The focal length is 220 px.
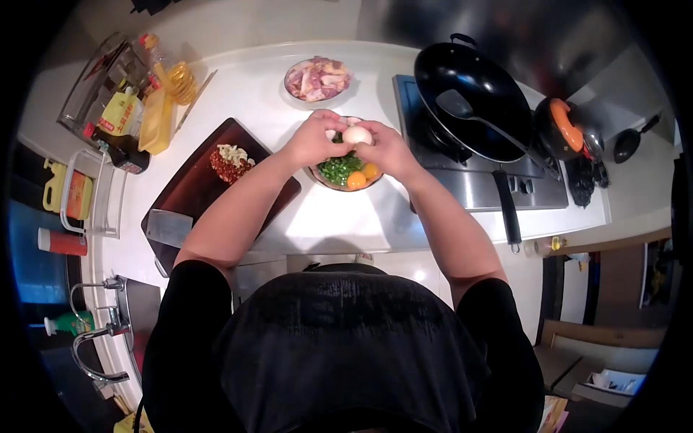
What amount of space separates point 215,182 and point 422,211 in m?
0.454

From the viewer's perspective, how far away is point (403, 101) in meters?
0.542

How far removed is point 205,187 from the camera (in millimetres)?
446

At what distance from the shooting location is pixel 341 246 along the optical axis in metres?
0.463

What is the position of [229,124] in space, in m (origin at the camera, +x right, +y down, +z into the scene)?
(-0.304, -0.214, 0.475)

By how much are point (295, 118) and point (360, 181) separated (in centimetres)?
22.9

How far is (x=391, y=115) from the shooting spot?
0.539 meters

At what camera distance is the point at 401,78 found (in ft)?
1.809

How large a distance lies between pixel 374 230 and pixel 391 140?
0.706 ft

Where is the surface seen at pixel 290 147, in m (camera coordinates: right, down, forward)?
(-0.085, -0.089, 0.307)

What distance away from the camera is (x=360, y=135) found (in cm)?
35.0

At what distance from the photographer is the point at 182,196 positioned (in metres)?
0.421

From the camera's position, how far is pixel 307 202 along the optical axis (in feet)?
1.561

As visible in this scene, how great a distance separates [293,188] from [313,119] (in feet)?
0.562

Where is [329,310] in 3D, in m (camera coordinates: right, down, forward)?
(-0.021, 0.105, 0.214)

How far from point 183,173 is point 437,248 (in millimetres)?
577

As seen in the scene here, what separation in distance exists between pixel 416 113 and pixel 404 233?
1.028 ft

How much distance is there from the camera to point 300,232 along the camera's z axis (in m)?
0.454
